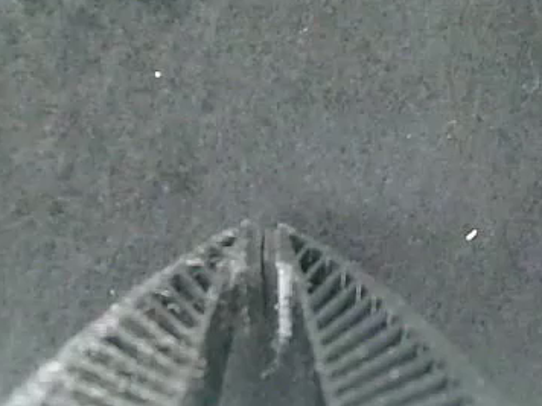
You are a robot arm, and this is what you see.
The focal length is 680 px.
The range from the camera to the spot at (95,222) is 13.1cm.
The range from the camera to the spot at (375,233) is 13.7cm.
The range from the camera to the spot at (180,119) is 13.1cm.
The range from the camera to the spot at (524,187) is 13.9cm.
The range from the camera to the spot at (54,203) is 13.0cm.
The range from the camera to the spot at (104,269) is 13.0cm.
